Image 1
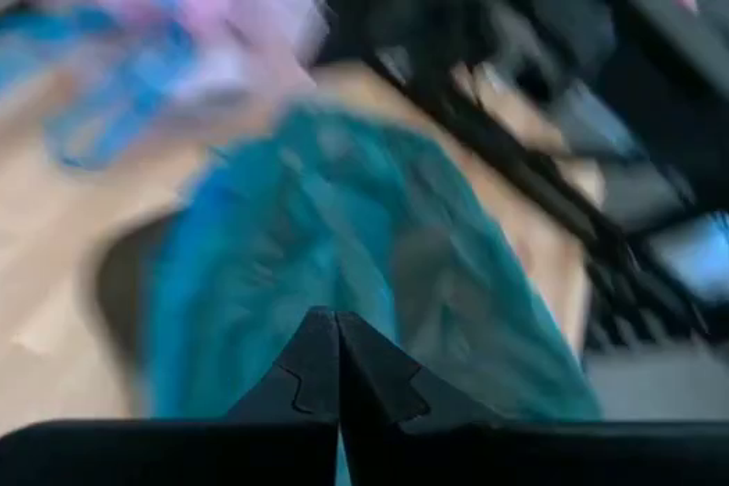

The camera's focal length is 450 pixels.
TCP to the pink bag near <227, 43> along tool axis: 375 millimeters.
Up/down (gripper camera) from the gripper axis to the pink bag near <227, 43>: Up.
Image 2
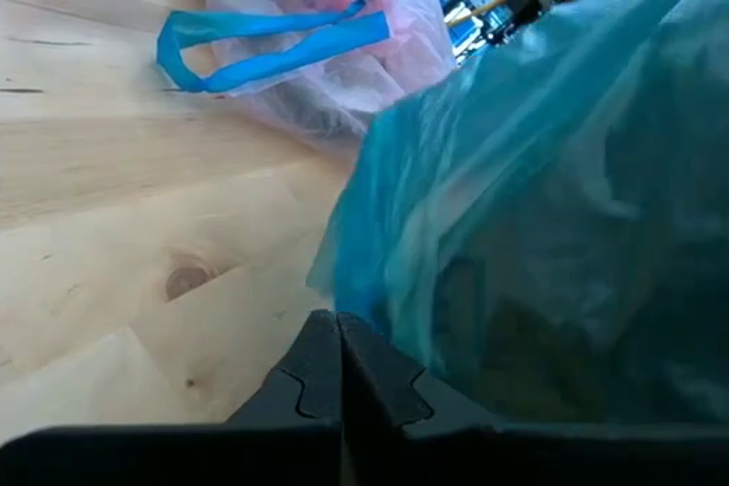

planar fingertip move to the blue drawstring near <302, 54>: Left by 9 millimeters, then up by 76 millimeters.
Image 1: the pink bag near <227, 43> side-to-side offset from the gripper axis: Left by 80 millimeters.
